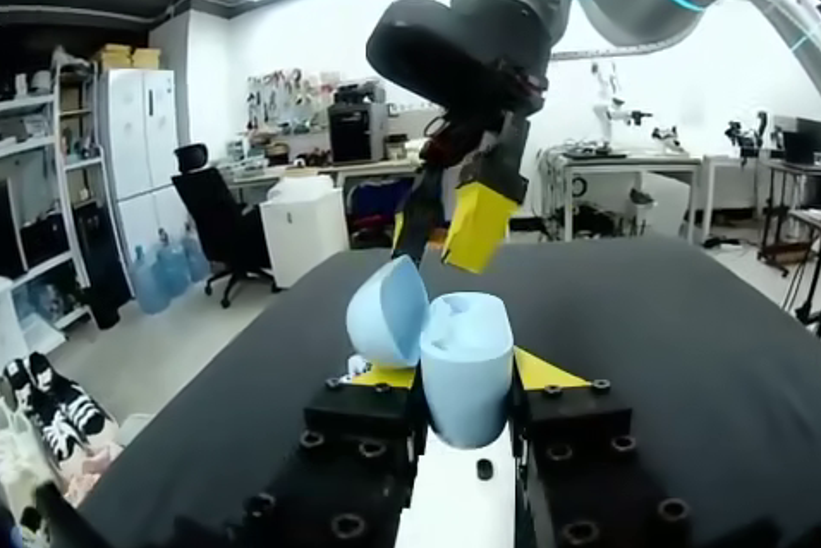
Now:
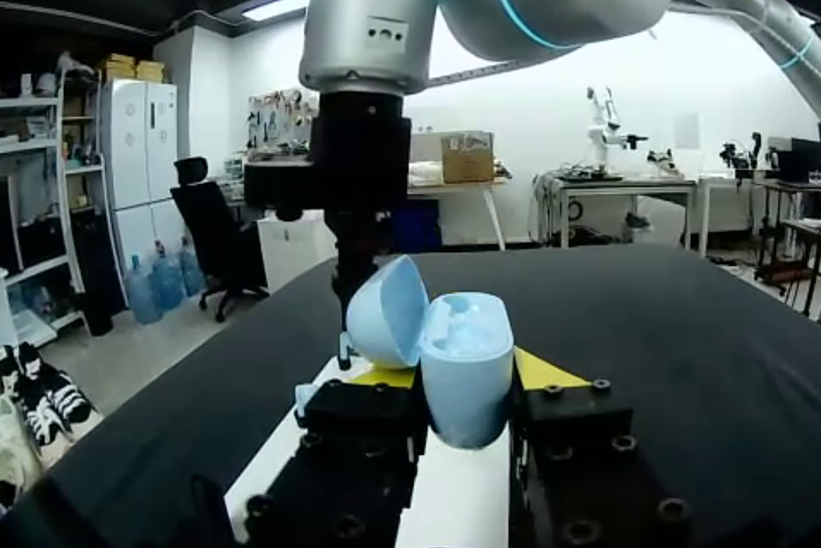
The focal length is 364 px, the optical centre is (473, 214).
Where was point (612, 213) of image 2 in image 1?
[616, 190]
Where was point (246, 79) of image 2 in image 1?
[244, 60]
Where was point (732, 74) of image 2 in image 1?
[738, 52]
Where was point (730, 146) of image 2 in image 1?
[736, 125]
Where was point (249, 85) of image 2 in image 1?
[248, 65]
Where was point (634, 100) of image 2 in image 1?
[639, 77]
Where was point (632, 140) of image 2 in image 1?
[637, 116]
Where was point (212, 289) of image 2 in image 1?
[217, 274]
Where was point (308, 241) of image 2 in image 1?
[311, 223]
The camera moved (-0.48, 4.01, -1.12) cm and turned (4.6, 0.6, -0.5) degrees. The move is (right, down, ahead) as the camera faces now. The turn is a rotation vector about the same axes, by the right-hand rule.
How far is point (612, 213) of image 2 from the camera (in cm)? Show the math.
Match in image 1: (616, 190)
Lens distortion: small
Without the rotation = (616, 190) rotated by (-4.6, -0.6, 0.5) degrees = (611, 221)
Disparity in y = 221 - 213 = 8 px, too small to triangulate
Depth by eye: about 299.5 cm
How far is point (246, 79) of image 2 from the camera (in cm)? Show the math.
Match in image 1: (244, 60)
Lens distortion: too large to triangulate
Depth by eye: about 309.2 cm
